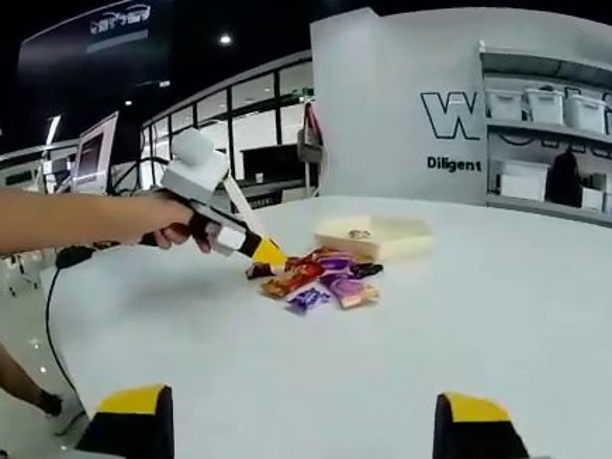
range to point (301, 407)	16 cm.
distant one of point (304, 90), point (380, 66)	Point (304, 90).
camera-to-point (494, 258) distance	40 cm.
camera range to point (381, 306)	29 cm.
